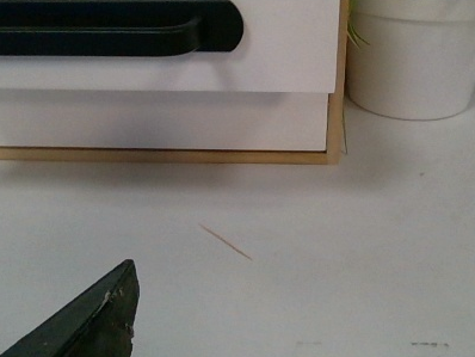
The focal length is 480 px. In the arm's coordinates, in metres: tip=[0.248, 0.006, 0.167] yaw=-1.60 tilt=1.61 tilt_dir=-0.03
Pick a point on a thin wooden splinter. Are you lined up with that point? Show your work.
Thin wooden splinter: pixel (226, 241)
Going straight down, the gripper lands: below the image
Offset right in the image ≈ -0.055 m
Offset up in the image ≈ 0.202 m
Image right, in the arm's axes = (cos(yaw), sin(yaw)) = (cos(-1.60), sin(-1.60)) = (-0.029, -1.000)
Image up, in the arm's axes = (-sin(yaw), cos(yaw)) = (1.000, -0.029)
Move = offset right × image right + offset up × image up = -0.055 × (-0.029, -1.000) + 0.202 × (1.000, -0.029) = (0.204, 0.049) m
Target = tip + move = (0.248, 0.006) + (0.204, 0.049) = (0.452, 0.055) m
Distance to move = √(0.204² + 0.049²) = 0.210 m
Lined up (within 0.02 m)? 0.210 ≥ 0.02, so no
